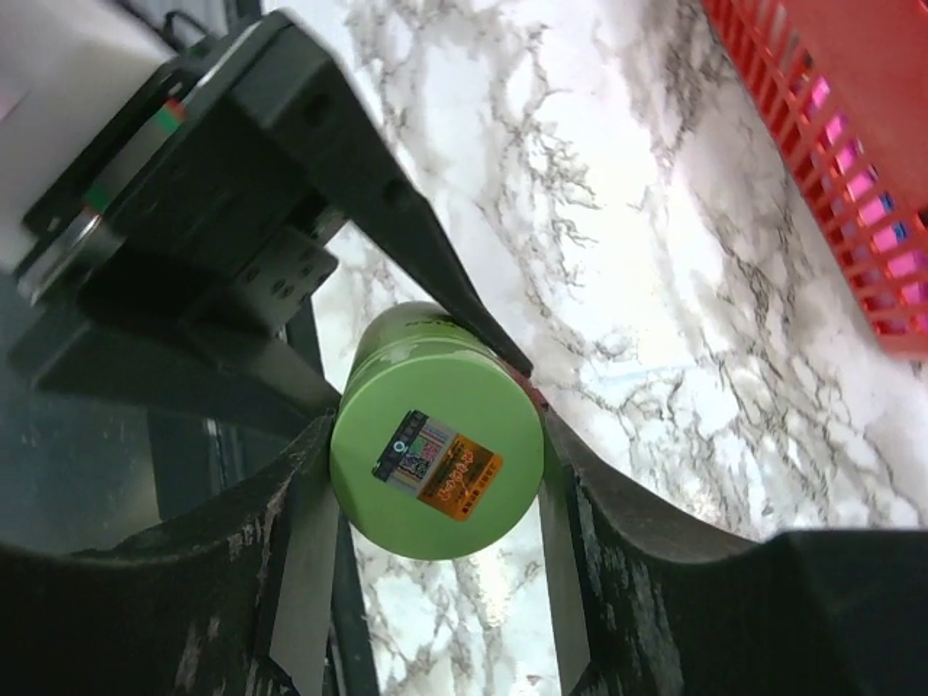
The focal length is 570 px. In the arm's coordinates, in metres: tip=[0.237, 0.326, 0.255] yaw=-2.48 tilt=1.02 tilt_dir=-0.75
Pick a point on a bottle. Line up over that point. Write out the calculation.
Bottle: pixel (437, 435)
Spot straight below the gripper: (444, 426)
Error right in the picture ≈ 0.005 m
Error up in the picture ≈ -0.002 m
Picture right, in the arm's axes = (cos(yaw), sin(yaw)) = (cos(-2.48), sin(-2.48)) = (-0.789, -0.614)
Picture up, in the arm's axes = (-sin(yaw), cos(yaw)) = (0.614, -0.789)
Move = error right × picture right + error up × picture up = 0.005 × (-0.789, -0.614) + (-0.002) × (0.614, -0.789) = (-0.005, -0.001) m
New position = tip + move = (0.237, 0.326) + (-0.005, -0.001) = (0.232, 0.325) m
Length of the move = √((-0.005)² + (-0.001)²) = 0.005 m
Lined up before moving (within 0.02 m)? 0.005 < 0.02, so yes
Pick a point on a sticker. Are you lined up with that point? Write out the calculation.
Sticker: pixel (437, 464)
Spot straight below the gripper: (444, 426)
Error right in the picture ≈ 0.003 m
Error up in the picture ≈ -0.009 m
Picture right, in the arm's axes = (cos(yaw), sin(yaw)) = (cos(-2.48), sin(-2.48)) = (-0.789, -0.614)
Picture up, in the arm's axes = (-sin(yaw), cos(yaw)) = (0.614, -0.789)
Move = error right × picture right + error up × picture up = 0.003 × (-0.789, -0.614) + (-0.009) × (0.614, -0.789) = (-0.008, 0.005) m
New position = tip + move = (0.237, 0.326) + (-0.008, 0.005) = (0.229, 0.331) m
Length of the move = √((-0.008)² + 0.005²) = 0.009 m
Lined up (within 0.02 m)? 0.009 < 0.02, so yes
